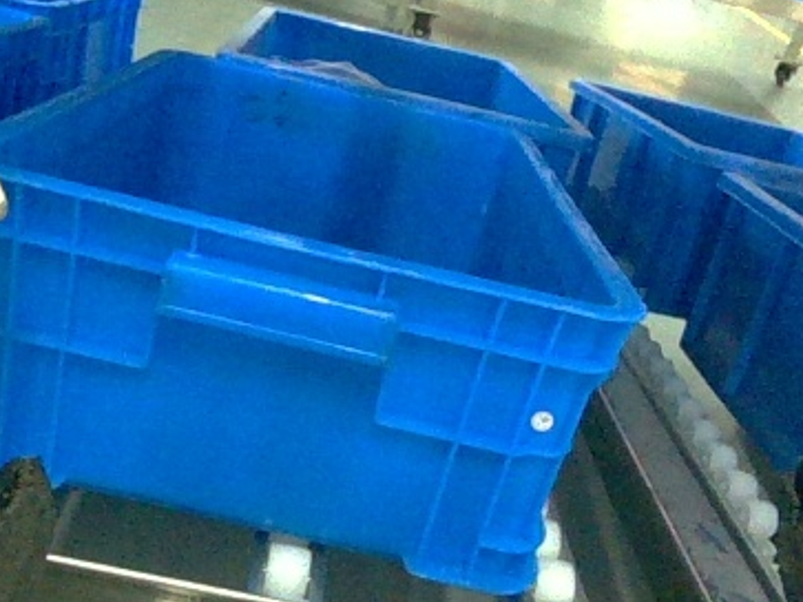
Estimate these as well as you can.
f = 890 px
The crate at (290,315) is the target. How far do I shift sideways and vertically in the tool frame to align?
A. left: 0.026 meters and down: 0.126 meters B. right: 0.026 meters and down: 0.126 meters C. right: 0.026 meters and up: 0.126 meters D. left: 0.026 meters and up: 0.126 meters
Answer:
A. left: 0.026 meters and down: 0.126 meters
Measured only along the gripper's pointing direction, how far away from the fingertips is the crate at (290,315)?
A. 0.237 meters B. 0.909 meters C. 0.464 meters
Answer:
A. 0.237 meters
